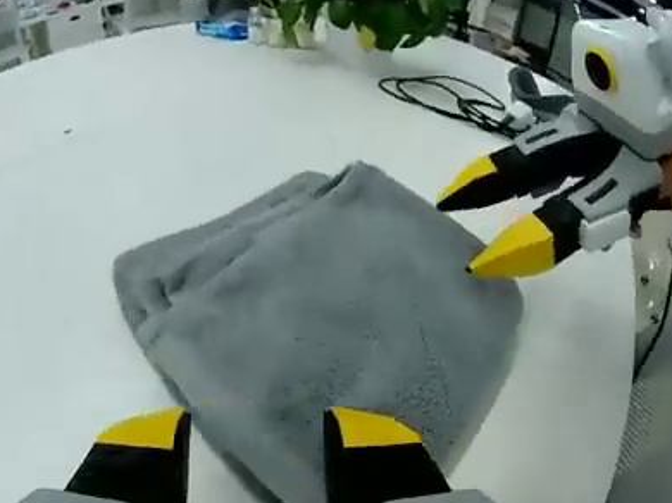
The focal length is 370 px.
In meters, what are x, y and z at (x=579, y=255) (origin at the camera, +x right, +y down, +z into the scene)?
(0.259, 0.005, 0.322)

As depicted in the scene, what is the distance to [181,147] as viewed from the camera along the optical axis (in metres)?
0.33

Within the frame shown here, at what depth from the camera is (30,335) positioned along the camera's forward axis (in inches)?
6.04

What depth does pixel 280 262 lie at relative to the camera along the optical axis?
18.9 cm

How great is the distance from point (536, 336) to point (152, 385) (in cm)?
24.8

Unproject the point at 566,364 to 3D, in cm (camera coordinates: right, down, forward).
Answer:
(17.1, 7.9, 21.8)

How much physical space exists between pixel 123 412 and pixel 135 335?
0.04 metres

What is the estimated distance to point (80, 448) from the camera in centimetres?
12.2

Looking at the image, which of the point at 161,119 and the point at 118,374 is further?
the point at 161,119

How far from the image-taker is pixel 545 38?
15.212 feet

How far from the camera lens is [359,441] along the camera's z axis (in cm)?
8.9

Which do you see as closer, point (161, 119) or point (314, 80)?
point (161, 119)

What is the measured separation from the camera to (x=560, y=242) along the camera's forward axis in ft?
0.56

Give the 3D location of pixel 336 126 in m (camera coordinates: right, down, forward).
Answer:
(0.004, -0.146, 0.413)

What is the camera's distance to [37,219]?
0.719ft

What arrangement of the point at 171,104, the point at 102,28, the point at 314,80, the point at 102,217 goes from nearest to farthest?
the point at 102,217 → the point at 171,104 → the point at 314,80 → the point at 102,28

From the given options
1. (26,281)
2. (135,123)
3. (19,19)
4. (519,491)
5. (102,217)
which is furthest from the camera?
(19,19)

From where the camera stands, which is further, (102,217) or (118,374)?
(102,217)

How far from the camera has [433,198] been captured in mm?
332

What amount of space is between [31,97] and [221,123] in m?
0.38

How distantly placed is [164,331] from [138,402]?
40mm

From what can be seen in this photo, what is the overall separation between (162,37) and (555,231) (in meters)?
0.94

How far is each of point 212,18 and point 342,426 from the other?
2.985 ft
